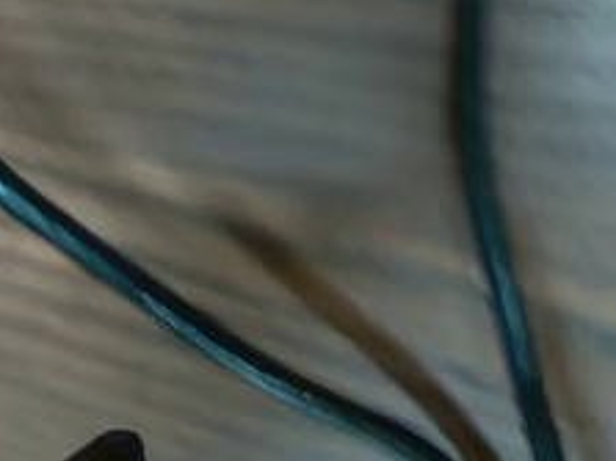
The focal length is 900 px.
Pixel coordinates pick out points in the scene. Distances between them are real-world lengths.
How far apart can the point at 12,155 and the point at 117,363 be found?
0.039 metres

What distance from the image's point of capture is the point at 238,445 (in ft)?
0.520

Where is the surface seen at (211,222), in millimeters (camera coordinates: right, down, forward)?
(-15, -2, 153)

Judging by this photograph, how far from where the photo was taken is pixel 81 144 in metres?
0.155

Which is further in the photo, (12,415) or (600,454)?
(12,415)

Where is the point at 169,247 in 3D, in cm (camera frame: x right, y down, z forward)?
(-2.2, 0.2, 15.5)

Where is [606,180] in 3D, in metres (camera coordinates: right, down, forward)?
(0.048, -0.008, 0.138)

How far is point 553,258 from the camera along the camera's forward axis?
14.2cm

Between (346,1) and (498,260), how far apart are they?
0.048 meters

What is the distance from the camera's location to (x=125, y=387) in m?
0.161

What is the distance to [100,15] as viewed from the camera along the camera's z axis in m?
0.150

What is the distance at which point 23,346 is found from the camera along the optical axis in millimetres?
163

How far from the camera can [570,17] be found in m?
0.135

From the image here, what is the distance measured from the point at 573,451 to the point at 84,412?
8.3 cm

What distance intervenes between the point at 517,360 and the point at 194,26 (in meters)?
0.076

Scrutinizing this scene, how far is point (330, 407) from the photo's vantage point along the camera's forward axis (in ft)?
0.503

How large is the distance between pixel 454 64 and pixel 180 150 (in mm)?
47

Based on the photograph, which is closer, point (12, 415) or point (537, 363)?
point (537, 363)

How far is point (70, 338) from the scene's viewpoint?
16.1 cm

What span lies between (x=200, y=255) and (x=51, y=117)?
0.110 feet
